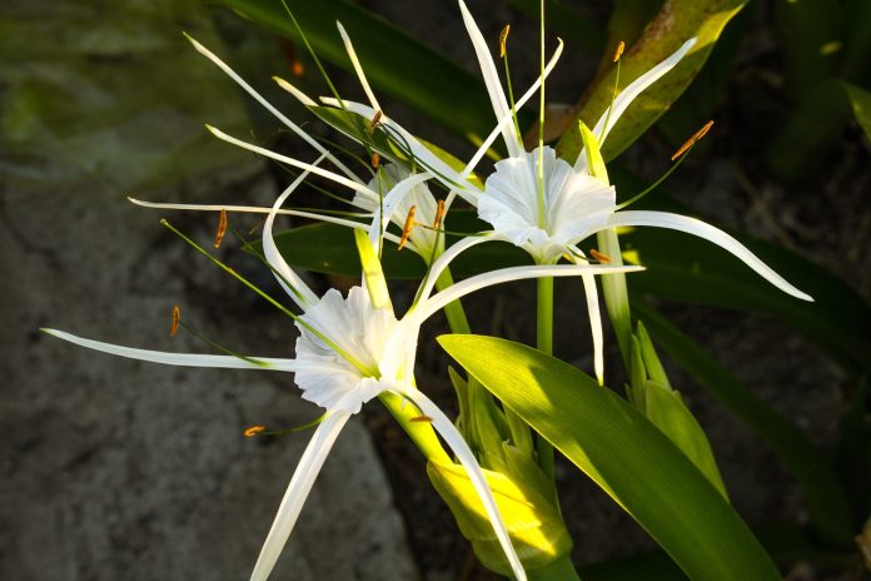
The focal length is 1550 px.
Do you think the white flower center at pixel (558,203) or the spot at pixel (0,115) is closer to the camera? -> The white flower center at pixel (558,203) is the nearer one.
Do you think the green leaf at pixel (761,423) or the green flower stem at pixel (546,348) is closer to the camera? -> The green flower stem is the nearer one.
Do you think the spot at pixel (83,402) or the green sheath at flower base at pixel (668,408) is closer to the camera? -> The green sheath at flower base at pixel (668,408) is the nearer one.
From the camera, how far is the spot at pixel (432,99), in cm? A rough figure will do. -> Close to 64 cm.
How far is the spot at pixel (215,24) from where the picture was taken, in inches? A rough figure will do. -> Depth: 34 in.
